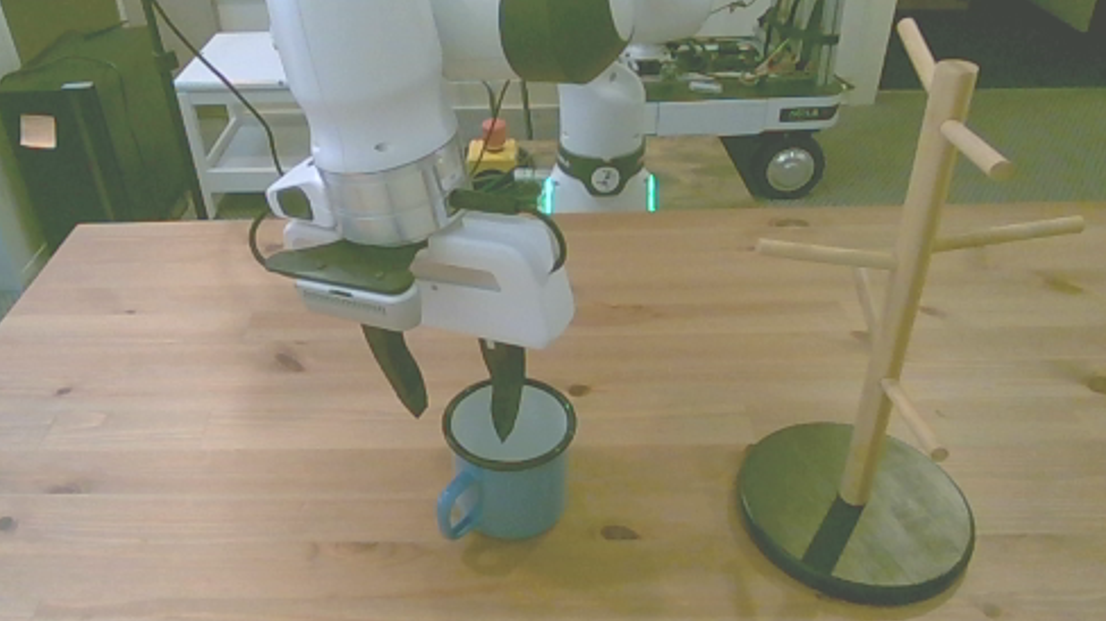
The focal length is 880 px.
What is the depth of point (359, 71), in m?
0.45
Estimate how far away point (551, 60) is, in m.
0.49
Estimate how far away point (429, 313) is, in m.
0.56
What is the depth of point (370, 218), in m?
0.50
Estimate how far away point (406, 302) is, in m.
0.57
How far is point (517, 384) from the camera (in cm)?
59.9
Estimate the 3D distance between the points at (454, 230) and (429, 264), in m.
0.04
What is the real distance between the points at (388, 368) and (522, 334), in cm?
14.7
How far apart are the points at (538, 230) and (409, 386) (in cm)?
21.1
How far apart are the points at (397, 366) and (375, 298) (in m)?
0.07
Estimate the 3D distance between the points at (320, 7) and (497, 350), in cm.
23.7
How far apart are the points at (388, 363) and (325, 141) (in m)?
0.20
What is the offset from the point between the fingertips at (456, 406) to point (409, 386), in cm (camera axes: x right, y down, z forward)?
-3.6, -1.3, 1.4
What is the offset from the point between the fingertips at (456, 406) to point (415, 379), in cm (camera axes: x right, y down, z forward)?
-3.1, -1.8, 2.0
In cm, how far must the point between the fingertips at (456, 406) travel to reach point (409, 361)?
4.9
